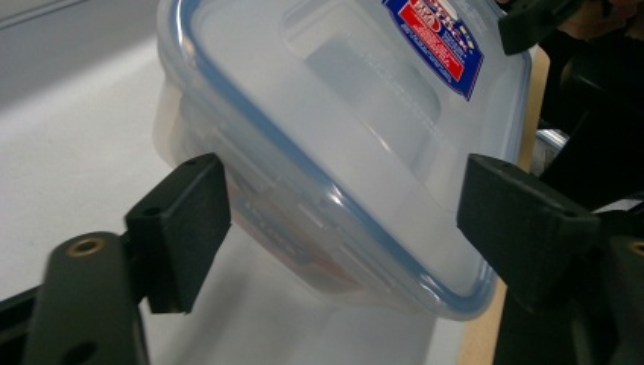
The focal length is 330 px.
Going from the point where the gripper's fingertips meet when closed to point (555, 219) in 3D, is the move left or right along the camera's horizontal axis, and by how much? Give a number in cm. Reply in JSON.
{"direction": "right", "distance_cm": 4.1}

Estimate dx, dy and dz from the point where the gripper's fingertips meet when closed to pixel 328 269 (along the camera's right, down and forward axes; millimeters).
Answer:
(-7, 33, 21)

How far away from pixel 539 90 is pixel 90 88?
388 millimetres

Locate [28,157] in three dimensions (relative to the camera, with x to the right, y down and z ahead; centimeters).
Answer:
(-12.1, -1.0, 13.5)

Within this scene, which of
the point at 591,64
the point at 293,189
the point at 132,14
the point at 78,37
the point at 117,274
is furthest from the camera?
the point at 591,64

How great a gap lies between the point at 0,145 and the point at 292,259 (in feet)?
0.418

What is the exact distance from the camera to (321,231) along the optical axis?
0.318ft

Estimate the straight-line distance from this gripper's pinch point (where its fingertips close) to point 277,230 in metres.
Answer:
0.029

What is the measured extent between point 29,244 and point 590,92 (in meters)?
0.410

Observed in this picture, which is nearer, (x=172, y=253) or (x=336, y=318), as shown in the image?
(x=172, y=253)

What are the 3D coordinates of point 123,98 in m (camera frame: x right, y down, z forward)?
(-0.100, -0.043, 0.164)

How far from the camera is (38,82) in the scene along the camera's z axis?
0.153m

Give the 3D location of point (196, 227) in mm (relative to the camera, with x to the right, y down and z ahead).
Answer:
(-32, 11, 84)

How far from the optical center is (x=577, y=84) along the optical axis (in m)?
0.303

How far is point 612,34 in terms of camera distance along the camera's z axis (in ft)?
0.727

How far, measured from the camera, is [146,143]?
156mm

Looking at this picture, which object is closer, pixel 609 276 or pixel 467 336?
pixel 609 276

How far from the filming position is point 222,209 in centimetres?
10.1

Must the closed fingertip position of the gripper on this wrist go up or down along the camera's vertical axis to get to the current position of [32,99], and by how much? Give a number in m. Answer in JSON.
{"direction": "up", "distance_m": 0.039}

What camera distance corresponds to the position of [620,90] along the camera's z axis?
28.5cm

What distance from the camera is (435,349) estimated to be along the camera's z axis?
15.4cm

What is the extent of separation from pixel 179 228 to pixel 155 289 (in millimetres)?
15

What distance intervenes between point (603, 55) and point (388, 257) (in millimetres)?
339

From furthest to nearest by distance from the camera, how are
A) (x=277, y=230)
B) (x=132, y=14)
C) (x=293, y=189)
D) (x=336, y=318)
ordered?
(x=132, y=14) → (x=336, y=318) → (x=277, y=230) → (x=293, y=189)

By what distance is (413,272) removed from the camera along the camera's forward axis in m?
0.100

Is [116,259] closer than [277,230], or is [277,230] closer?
[116,259]

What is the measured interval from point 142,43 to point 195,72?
13.1cm
